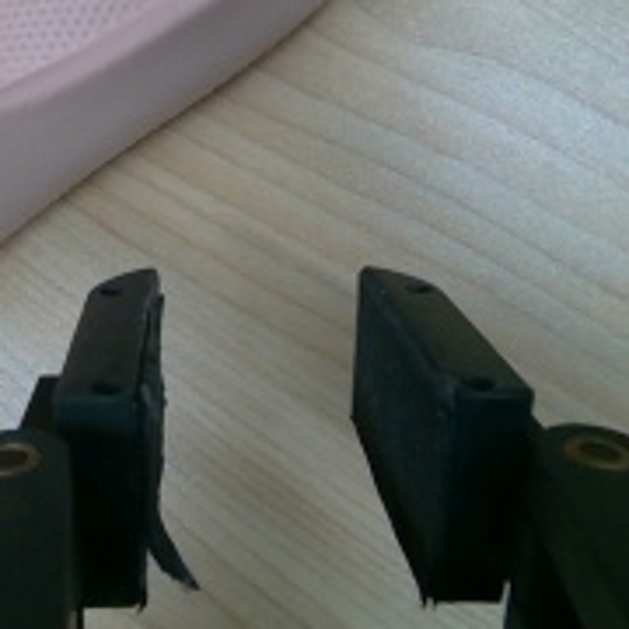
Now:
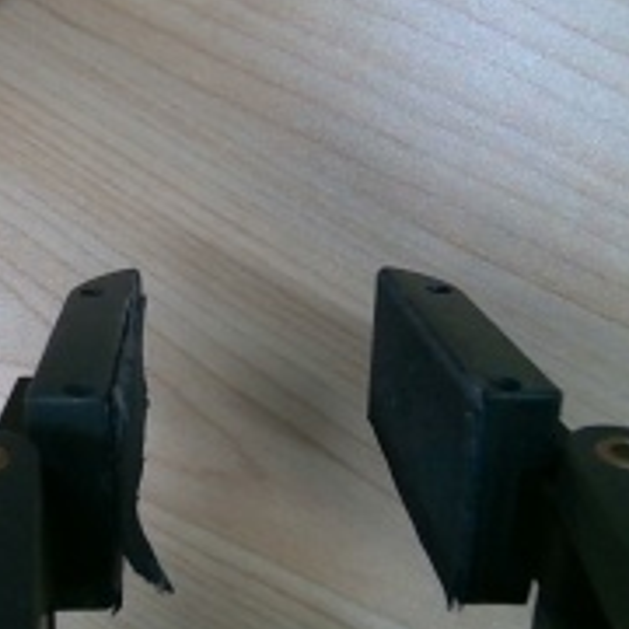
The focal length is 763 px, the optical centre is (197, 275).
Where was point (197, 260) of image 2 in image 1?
[218, 459]
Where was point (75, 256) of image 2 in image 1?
hidden
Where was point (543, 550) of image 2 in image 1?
on the gripper
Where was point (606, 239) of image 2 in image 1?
hidden
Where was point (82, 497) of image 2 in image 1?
on the gripper
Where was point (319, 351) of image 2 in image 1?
[323, 550]
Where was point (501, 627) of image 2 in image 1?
out of view
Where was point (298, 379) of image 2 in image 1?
[303, 574]
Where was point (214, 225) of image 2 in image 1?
[235, 429]
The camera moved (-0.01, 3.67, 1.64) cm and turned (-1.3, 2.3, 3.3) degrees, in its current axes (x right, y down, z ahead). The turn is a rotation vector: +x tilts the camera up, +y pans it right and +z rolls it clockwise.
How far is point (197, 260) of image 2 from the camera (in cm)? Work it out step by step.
In image 1: (218, 459)
Lens distortion: small
Corrected for the turn = (218, 459) rotated by (1.3, -2.3, -3.3) degrees = (197, 440)
Disparity in y = 440 − 260 = 180 px
Pixels from centre = 440 − 275 = 165 px
Depth = (focal length × move down − pixels from centre × move ahead) ÷ disparity = (763 × 3.67 − 165 × 1.64) ÷ 180 = (2800.21 − 270.6) ÷ 180 = 2529.61 ÷ 180 = 14.1 cm
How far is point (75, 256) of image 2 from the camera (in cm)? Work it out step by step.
In image 1: hidden, so can't triangulate
Estimated depth ≈ 14.1 cm
